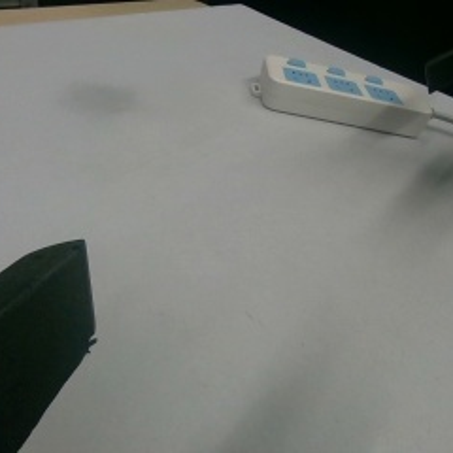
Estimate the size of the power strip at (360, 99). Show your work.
Real size ~ 16.7 cm
Endpoints: (259, 79), (431, 113)
Apparent size = sqrt((431 - 259)**2 + (113 - 79)**2) = 175 px
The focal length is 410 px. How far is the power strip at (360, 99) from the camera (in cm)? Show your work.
Depth = focal length * real size / apparent size = 410 * 16.7 / 175 = 39.1 cm
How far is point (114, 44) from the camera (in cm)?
40.1
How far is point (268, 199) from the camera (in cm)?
27.6
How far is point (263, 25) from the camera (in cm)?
56.5
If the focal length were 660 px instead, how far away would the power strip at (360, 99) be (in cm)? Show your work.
Depth = focal length * real size / apparent size = 660 * 16.7 / 175 = 63.0 cm
